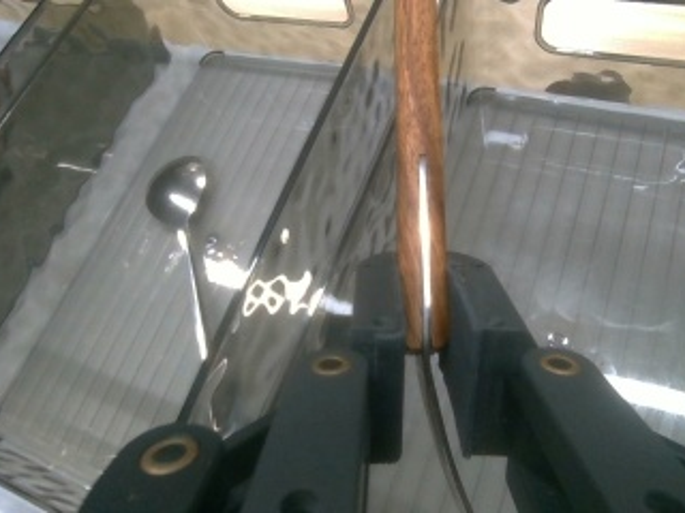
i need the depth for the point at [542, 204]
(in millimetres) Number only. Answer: 215
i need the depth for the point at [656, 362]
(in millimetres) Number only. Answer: 176
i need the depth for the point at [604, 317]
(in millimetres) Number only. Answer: 188
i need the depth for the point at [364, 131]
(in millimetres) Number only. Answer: 202
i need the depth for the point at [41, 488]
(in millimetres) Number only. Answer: 204
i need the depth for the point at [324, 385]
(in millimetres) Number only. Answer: 64
